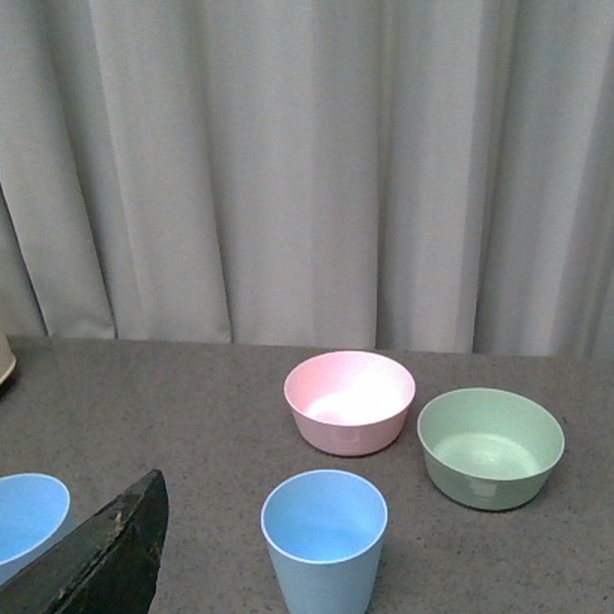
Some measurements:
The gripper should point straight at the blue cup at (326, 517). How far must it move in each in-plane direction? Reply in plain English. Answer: 1.0 inches left and 9.3 inches down to line up with the blue cup at (326, 517).
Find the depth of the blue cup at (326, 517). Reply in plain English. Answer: Its depth is about 16.3 inches.
